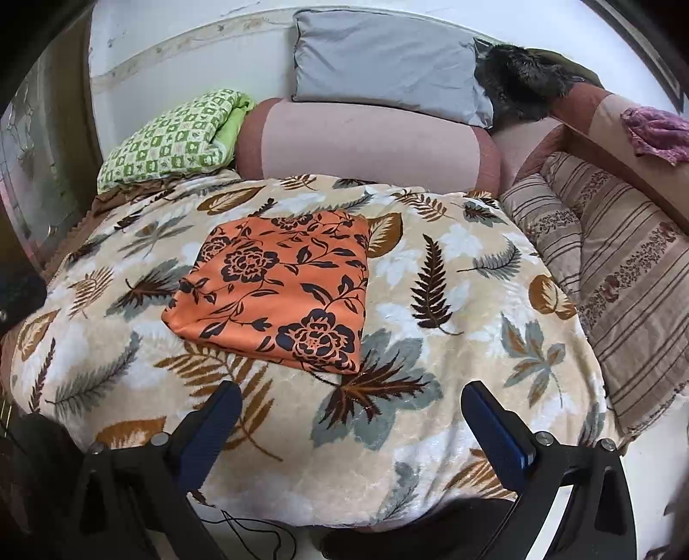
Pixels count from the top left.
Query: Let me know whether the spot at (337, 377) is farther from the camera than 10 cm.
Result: Yes
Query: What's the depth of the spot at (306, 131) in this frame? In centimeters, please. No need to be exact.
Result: ~58 cm
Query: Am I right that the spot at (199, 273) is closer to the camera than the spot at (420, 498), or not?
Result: No
